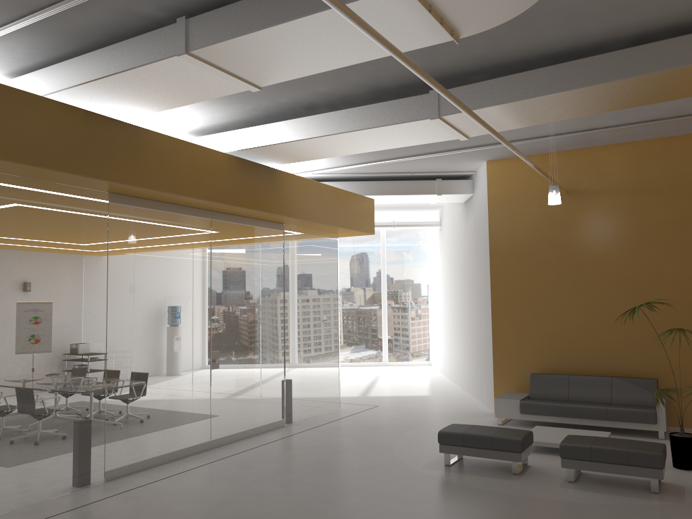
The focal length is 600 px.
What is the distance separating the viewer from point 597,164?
32.6 ft

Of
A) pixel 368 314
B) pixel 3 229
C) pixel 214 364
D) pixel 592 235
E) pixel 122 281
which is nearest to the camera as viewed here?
pixel 3 229

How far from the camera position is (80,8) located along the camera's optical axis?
5115mm

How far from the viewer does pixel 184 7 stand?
5119mm

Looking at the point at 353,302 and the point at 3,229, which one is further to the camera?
the point at 353,302

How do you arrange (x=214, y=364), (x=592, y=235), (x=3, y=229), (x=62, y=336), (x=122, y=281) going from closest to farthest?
(x=3, y=229)
(x=62, y=336)
(x=122, y=281)
(x=214, y=364)
(x=592, y=235)

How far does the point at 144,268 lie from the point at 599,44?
5665 mm

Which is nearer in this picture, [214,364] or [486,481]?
[486,481]

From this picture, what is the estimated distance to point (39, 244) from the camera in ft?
20.3

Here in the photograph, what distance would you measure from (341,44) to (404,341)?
14.5 metres

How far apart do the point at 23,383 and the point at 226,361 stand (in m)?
3.01

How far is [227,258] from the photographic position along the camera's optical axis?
342 inches

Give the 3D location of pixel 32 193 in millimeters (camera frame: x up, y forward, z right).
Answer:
(676, 6147, -3213)

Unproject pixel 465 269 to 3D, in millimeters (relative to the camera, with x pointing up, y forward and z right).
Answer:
(-226, 12914, 2585)

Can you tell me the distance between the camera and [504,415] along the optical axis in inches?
371

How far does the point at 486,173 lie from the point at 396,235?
26.7ft

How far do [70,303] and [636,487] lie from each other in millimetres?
6293

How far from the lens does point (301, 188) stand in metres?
9.52

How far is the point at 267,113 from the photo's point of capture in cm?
798

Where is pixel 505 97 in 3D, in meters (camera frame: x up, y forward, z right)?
(1.70, 6.31, 1.68)

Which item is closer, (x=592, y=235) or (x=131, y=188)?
(x=131, y=188)

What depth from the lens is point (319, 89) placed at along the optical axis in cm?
713

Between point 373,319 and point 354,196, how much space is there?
830 centimetres
